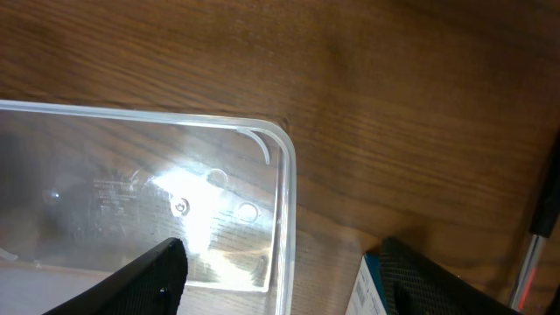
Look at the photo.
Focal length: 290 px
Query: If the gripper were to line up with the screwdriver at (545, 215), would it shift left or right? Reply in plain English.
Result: Right, no doubt.
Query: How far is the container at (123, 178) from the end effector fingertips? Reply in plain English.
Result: 206 millimetres in a straight line.
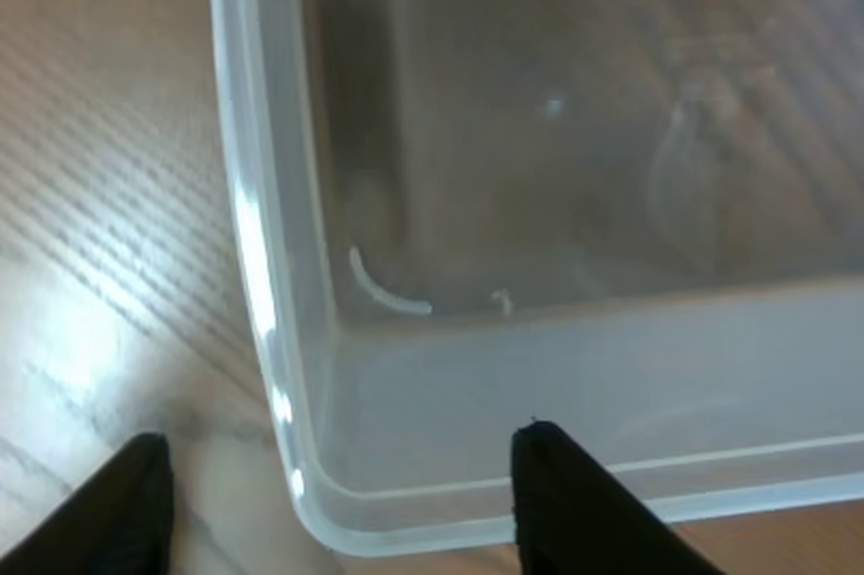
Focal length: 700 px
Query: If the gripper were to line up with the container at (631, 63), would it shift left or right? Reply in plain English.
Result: Right, no doubt.
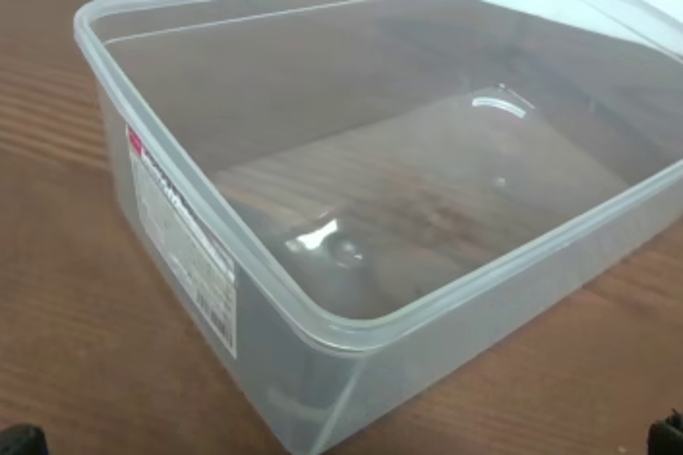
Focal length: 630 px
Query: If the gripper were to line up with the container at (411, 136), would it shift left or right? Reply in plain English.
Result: Right, no doubt.
